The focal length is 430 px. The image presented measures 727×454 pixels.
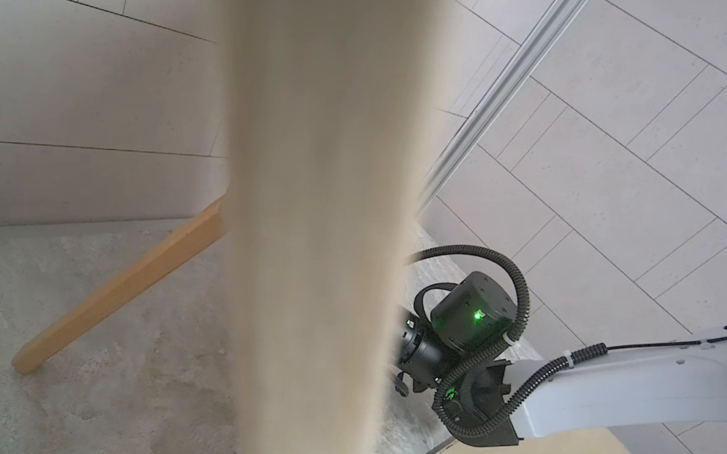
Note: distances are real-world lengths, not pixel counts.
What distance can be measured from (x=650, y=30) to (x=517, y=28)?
176 millimetres

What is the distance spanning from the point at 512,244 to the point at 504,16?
0.357 m

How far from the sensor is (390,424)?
437mm

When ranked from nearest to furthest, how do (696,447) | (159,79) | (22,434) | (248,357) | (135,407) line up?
(248,357) < (22,434) < (135,407) < (159,79) < (696,447)

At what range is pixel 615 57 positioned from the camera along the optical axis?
0.782 m

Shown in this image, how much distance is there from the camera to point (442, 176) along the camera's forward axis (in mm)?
930

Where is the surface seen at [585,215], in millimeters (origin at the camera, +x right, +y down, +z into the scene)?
(360, -10, 806)

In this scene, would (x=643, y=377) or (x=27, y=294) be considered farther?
(x=643, y=377)

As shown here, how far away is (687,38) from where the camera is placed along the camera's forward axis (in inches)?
29.02

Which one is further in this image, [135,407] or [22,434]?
[135,407]

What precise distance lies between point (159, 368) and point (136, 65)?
0.856ft

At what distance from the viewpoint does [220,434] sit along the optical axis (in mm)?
317

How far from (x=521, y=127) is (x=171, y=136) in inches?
24.76

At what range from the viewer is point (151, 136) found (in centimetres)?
43.2

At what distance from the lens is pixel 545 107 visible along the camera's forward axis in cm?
83.3

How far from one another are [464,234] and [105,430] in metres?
0.759

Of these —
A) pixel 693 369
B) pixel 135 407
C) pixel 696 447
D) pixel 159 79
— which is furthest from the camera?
pixel 696 447

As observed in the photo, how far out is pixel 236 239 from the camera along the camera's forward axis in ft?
0.306

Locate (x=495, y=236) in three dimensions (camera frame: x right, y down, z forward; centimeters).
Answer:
(24.2, 2.6, 88.5)

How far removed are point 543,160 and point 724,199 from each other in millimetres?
240

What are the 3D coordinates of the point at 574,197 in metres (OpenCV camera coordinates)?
(0.344, -0.037, 0.816)

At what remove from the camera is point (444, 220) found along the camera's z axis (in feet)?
3.065

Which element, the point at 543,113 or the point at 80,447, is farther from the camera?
the point at 543,113
